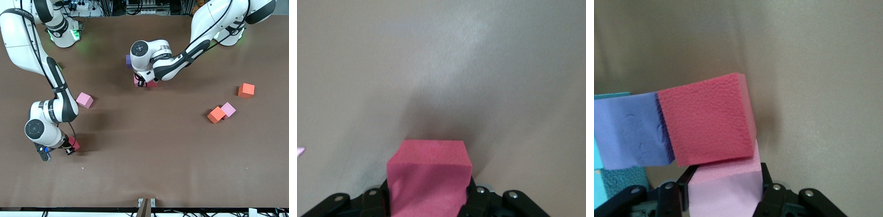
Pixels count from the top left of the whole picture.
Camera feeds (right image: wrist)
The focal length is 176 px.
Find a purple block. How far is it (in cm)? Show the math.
Pixel: (627, 131)
Edge pixels: (627, 95), (636, 165)
Apparent size = √((636 − 627)² + (165 − 95)²) = 71 px
Physical size ≈ 5.5 cm
Depth = focal length × physical size / apparent size = 176 × 5.5 / 71 = 13.6 cm
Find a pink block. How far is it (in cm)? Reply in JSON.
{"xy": [725, 189], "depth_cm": 12.4}
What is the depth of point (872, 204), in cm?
17.6
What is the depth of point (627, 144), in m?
0.14
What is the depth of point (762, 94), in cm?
17.3
